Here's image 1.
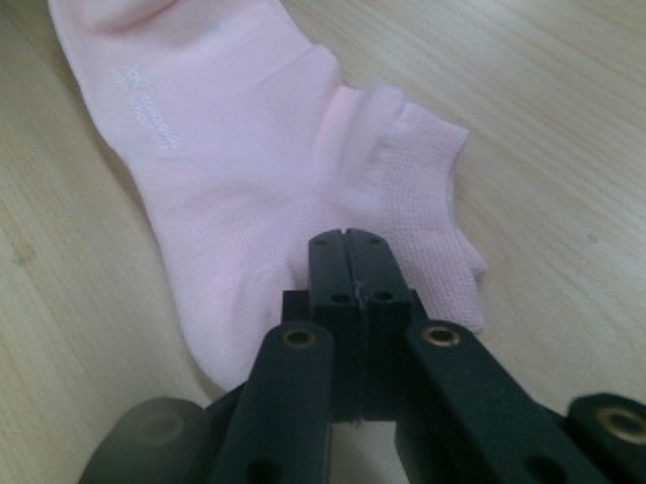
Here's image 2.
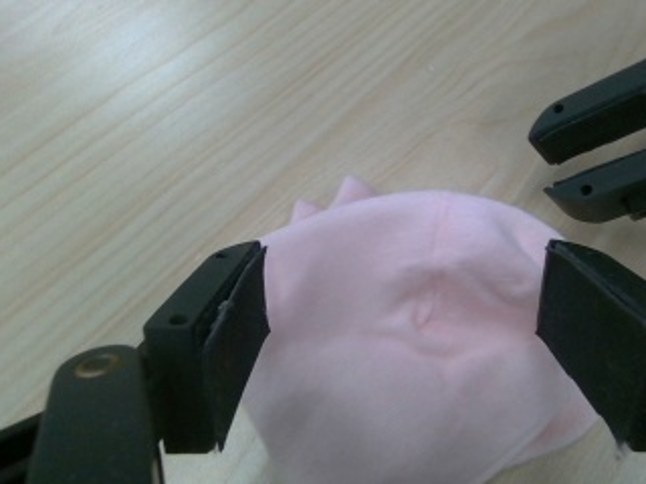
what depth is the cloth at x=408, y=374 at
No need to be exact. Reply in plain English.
The cloth at x=408, y=374 has a depth from the camera of 98 millimetres.
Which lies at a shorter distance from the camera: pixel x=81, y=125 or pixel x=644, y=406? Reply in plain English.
Between pixel x=644, y=406 and pixel x=81, y=125, the nearer to the camera turns out to be pixel x=644, y=406.
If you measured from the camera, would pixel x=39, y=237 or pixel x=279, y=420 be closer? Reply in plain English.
Looking at pixel x=39, y=237 and pixel x=279, y=420, what sits nearer the lens is pixel x=279, y=420.
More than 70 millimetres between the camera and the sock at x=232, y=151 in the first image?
yes
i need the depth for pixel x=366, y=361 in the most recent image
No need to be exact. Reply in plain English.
The distance between the lens and pixel x=366, y=361 in the most recent image is 100 millimetres.
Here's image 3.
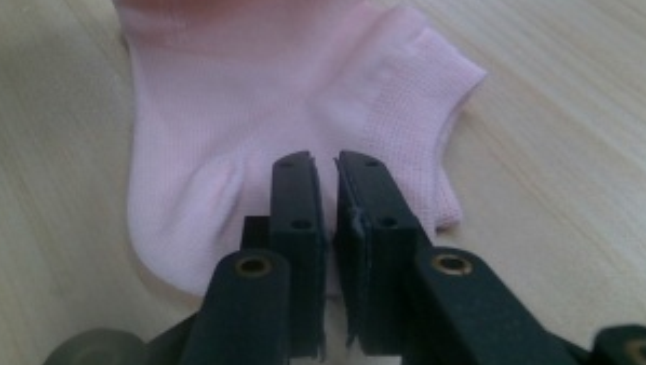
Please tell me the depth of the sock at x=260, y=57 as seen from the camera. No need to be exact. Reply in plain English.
The sock at x=260, y=57 has a depth from the camera of 131 millimetres.
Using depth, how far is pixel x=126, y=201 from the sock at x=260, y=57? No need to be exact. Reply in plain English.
Taking depth into account, pixel x=126, y=201 and the sock at x=260, y=57 are 54 millimetres apart.
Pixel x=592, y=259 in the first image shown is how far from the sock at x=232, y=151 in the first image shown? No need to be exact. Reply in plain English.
The vector from the sock at x=232, y=151 in the first image shown to pixel x=592, y=259 in the first image shown has a length of 110 millimetres.
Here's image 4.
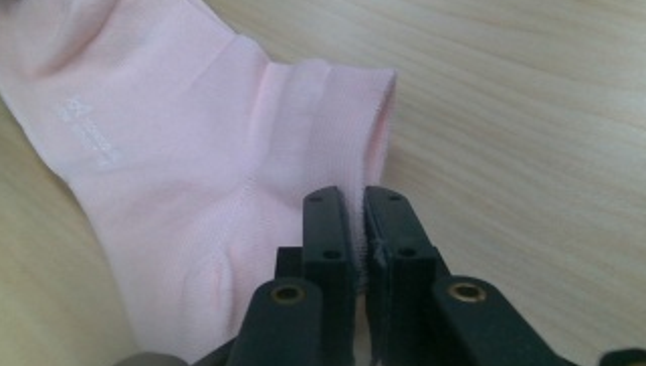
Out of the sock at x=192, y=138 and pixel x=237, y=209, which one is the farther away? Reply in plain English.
Ranking the sock at x=192, y=138 and pixel x=237, y=209 by depth, the farther comes out as the sock at x=192, y=138.
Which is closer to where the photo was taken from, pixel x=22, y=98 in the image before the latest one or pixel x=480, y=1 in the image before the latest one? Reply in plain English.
Looking at pixel x=22, y=98 in the image before the latest one and pixel x=480, y=1 in the image before the latest one, the camera sits closer to pixel x=22, y=98 in the image before the latest one.
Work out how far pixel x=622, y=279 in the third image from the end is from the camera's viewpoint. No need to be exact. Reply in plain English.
The camera sees pixel x=622, y=279 in the third image from the end at a depth of 67 millimetres.
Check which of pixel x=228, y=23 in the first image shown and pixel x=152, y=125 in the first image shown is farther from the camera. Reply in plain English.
From the camera's viewpoint, the farther of pixel x=228, y=23 in the first image shown and pixel x=152, y=125 in the first image shown is pixel x=228, y=23 in the first image shown.
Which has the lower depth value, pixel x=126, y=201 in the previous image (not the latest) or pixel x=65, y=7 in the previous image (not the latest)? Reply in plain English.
In the depth comparison of pixel x=126, y=201 in the previous image (not the latest) and pixel x=65, y=7 in the previous image (not the latest), the closer one is pixel x=126, y=201 in the previous image (not the latest).
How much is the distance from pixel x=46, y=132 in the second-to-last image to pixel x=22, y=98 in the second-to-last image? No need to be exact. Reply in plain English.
From pixel x=46, y=132 in the second-to-last image to pixel x=22, y=98 in the second-to-last image it is 16 millimetres.
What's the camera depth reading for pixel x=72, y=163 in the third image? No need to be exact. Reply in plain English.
Seen from the camera, pixel x=72, y=163 in the third image lies at a depth of 119 millimetres.
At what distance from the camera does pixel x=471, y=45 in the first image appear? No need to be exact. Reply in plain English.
The camera is separated from pixel x=471, y=45 in the first image by 187 millimetres.
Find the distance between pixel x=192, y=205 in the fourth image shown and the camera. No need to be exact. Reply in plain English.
Measured from the camera, pixel x=192, y=205 in the fourth image shown is 114 millimetres away.
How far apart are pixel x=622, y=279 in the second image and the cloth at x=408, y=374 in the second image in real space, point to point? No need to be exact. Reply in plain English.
Between pixel x=622, y=279 in the second image and the cloth at x=408, y=374 in the second image, the distance is 49 millimetres.
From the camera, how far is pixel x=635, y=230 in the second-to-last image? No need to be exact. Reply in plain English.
The camera sees pixel x=635, y=230 in the second-to-last image at a depth of 128 millimetres.
